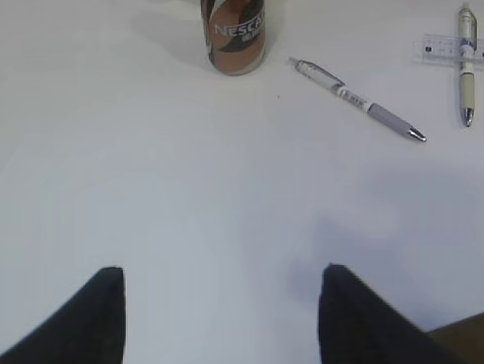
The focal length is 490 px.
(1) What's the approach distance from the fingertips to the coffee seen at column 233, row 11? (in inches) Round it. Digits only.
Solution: 13
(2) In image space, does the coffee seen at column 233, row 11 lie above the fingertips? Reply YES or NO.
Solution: YES
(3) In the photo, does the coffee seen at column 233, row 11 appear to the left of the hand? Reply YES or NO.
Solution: NO
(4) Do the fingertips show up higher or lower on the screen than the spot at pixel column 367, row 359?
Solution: higher
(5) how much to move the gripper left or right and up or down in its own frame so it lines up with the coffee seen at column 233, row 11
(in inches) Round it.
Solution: right: 1, up: 2
